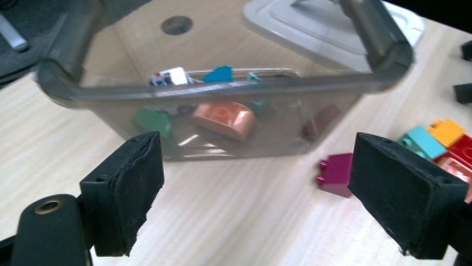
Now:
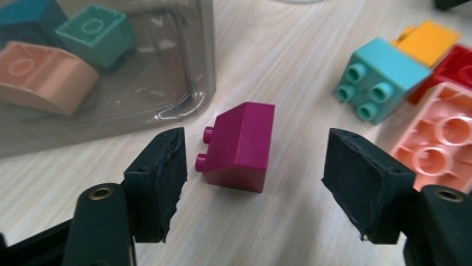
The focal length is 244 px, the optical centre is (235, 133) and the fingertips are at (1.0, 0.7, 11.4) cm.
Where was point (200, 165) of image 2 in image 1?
[322, 181]
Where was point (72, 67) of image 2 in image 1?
[248, 116]
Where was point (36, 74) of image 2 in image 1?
[230, 117]
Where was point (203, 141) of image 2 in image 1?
[317, 167]
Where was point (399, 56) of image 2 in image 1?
[430, 138]
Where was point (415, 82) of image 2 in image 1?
[436, 154]
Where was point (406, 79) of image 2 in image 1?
[432, 151]
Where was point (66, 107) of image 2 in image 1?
[241, 136]
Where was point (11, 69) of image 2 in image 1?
[217, 112]
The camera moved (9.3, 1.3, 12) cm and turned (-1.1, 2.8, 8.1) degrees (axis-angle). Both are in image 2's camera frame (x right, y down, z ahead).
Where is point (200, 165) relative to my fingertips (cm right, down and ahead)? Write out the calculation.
Match in image 1: (322, 181)
Lens distortion: small
Without the rotation = (322, 181) rotated by (1.1, -2.8, -8.1) degrees = (314, 164)
Disparity in x = 314 - 200 = 114 px
Pixels from centre = 314 - 235 = 79 px
Depth = (focal length × move right - pixels from centre × move ahead) / disparity = (244 × 9.3 - 79 × 12) / 114 = (2269.2 - 948) / 114 = 1321.2 / 114 = 11.6 cm
Right of the camera = (x - centre x) × depth / focal length = (200 - 235) × 11.6 / 244 = -1.7 cm
Down from the camera = (y - centre y) × depth / focal length = (165 - 133) × 11.6 / 244 = 1.5 cm
From the fingertips = (right, down, depth) - fingertips = (-1.7, 1.5, 11.6) - (1.0, 0.7, 11.4) = (-2.7, 0.8, 0.2) cm
Would closing now pinch that exact spot? maybe
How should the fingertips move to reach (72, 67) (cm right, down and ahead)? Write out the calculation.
Match in image 1: (248, 116)
Lens distortion: small
Without the rotation = (248, 116) rotated by (1.1, -2.8, -8.1) degrees = (233, 111)
Disparity in x = 233 - 72 = 161 px
Pixels from centre = 233 - 235 = -2 px
Depth = (focal length × move right - pixels from centre × move ahead) / disparity = (244 × 9.3 - (-2) × 12) / 161 = (2269.2 - (-24)) / 161 = 2293.2 / 161 = 14.2 cm
Right of the camera = (x - centre x) × depth / focal length = (72 - 235) × 14.2 / 244 = -9.5 cm
Down from the camera = (y - centre y) × depth / focal length = (67 - 133) × 14.2 / 244 = -3.8 cm
From the fingertips = (right, down, depth) - fingertips = (-9.5, -3.8, 14.2) - (1.0, 0.7, 11.4) = (-10.5, -4.5, 2.8) cm
Would closing now pinch that exact spot? no
